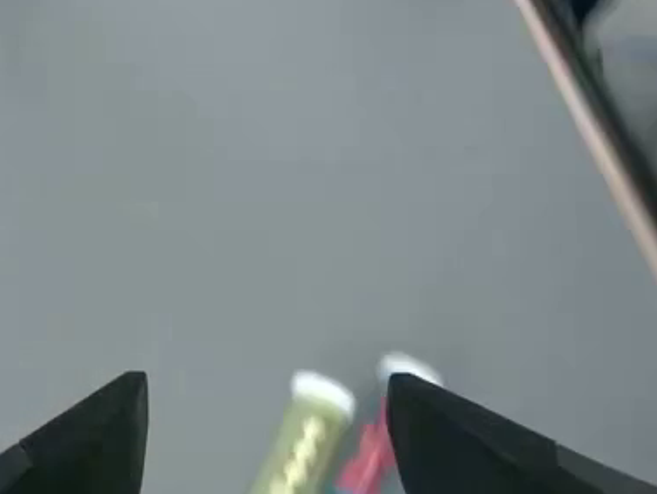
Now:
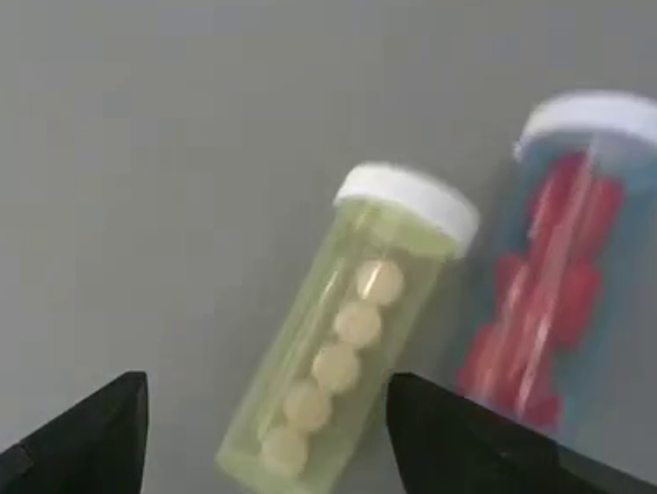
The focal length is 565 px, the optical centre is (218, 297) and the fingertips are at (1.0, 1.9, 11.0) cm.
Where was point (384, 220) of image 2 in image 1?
[315, 401]
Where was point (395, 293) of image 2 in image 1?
[322, 435]
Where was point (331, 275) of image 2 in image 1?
[291, 427]
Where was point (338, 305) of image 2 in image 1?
[294, 441]
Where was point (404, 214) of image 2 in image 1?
[323, 399]
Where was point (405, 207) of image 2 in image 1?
[324, 396]
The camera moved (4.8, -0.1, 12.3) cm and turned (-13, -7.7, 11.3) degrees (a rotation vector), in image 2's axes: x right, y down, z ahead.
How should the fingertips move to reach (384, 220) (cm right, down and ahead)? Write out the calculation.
Match in image 1: (315, 401)
Lens distortion: too large to triangulate
Depth ~ 10.9 cm
Right of the camera = (x - centre x) * depth / focal length = (384 - 218) * 10.9 / 565 = 3.2 cm
Down from the camera = (y - centre y) * depth / focal length = (220 - 297) * 10.9 / 565 = -1.5 cm
Offset = (right, down, depth) - fingertips = (3.2, -1.5, 10.9) - (1.0, 1.9, 11.0) = (2.2, -3.4, -0.1) cm
Between the fingers? no
